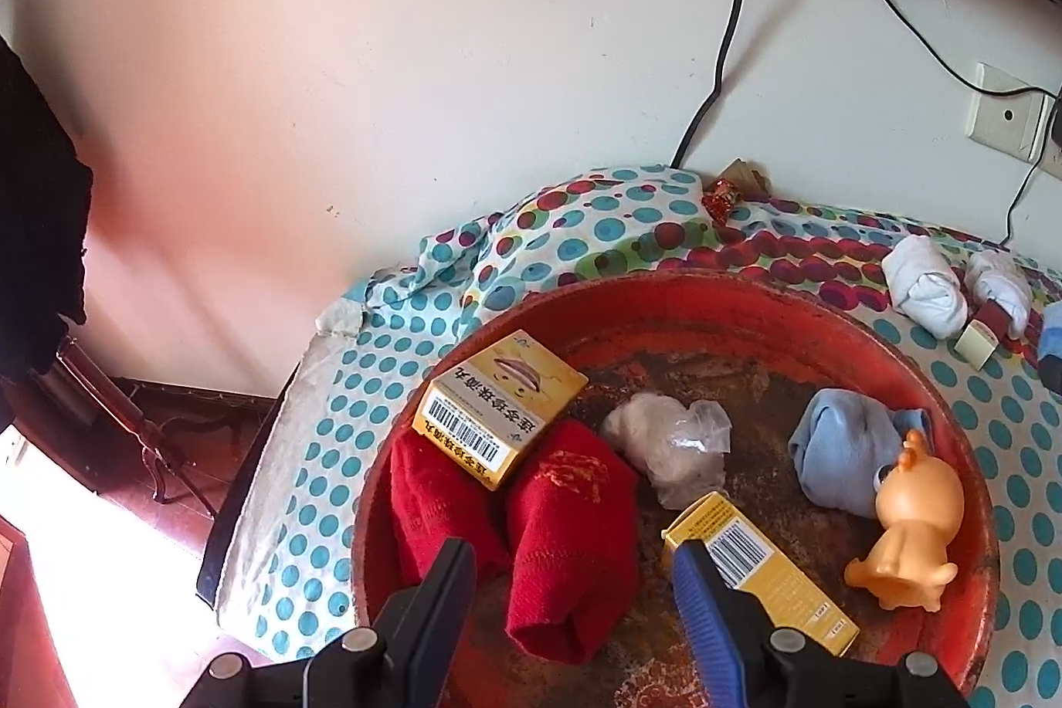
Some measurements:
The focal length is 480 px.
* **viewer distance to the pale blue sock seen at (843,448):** 20.2 cm
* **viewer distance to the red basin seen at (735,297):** 28.3 cm
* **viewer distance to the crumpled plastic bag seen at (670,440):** 21.8 cm
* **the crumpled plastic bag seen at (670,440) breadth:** 6.5 cm
